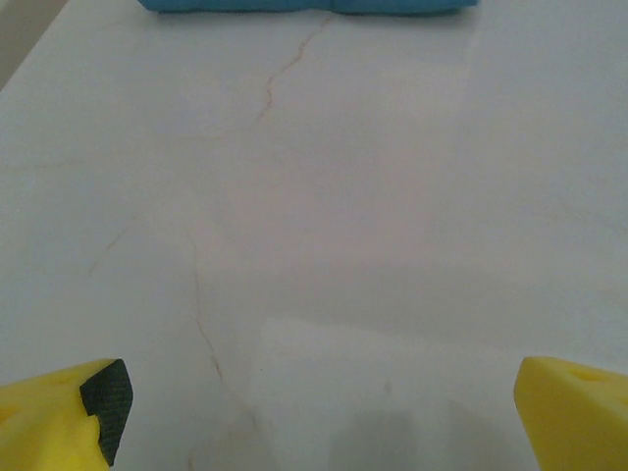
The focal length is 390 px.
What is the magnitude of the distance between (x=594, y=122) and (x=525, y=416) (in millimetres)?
153

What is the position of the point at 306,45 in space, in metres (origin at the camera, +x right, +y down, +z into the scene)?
(-0.005, -0.114, 0.231)

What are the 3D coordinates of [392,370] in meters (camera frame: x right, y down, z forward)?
(0.028, 0.049, 0.139)

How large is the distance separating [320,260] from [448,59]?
0.137 metres

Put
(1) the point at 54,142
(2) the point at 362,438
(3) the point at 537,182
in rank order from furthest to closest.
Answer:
(1) the point at 54,142
(3) the point at 537,182
(2) the point at 362,438

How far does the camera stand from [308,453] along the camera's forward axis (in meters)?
0.130

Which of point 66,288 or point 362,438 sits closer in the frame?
point 362,438

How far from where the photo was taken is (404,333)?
0.144 m

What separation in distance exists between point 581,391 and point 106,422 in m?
0.099

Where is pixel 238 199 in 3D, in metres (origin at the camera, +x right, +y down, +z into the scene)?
(-0.036, -0.017, 0.184)

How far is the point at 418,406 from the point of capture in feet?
0.432

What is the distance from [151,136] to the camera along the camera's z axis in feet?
0.693

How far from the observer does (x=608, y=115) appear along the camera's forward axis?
0.179m

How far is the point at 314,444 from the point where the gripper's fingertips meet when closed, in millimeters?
52

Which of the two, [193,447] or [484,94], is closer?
[193,447]

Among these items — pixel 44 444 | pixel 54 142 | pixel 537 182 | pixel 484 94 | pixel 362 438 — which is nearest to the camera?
pixel 44 444

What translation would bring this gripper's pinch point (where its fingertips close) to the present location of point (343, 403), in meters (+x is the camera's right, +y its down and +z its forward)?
(0.009, 0.025, 0.042)

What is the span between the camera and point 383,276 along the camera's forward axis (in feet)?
0.512

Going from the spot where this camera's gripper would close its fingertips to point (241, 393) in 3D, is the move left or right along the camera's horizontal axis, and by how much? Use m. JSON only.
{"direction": "left", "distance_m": 0.028}

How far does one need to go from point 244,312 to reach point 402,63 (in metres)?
0.159

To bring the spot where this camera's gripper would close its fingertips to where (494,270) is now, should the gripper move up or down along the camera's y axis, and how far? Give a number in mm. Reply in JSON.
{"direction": "up", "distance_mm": 21}

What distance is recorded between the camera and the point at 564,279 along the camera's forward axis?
0.146 m

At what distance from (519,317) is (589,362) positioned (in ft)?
0.083

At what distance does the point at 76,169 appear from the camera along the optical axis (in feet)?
0.680

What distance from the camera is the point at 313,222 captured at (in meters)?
0.173

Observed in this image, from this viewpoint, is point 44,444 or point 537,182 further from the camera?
point 537,182

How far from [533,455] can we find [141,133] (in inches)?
8.95
